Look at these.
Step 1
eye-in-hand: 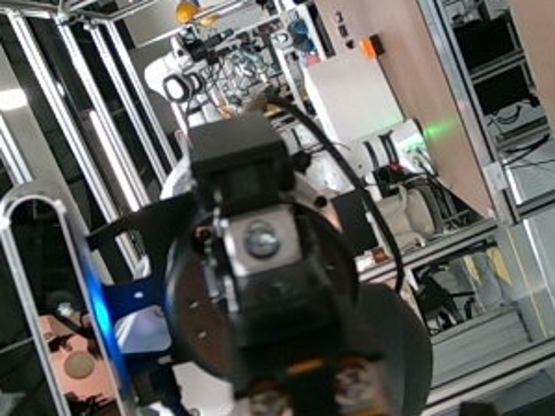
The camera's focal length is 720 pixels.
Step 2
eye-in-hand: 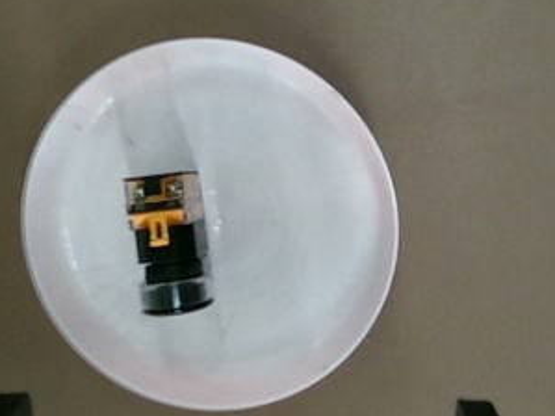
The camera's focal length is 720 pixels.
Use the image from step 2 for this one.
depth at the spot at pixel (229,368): 38.0cm
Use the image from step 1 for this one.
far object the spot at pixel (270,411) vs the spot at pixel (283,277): The spot at pixel (283,277)
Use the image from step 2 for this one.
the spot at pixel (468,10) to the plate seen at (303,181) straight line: 11.5cm
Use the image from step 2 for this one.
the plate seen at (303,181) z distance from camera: 35.9cm
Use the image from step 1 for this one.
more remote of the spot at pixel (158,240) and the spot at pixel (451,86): The spot at pixel (451,86)
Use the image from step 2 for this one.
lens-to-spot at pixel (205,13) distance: 35.1cm
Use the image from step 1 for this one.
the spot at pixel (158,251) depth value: 31.2cm
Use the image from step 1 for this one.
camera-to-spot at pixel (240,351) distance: 14.8cm
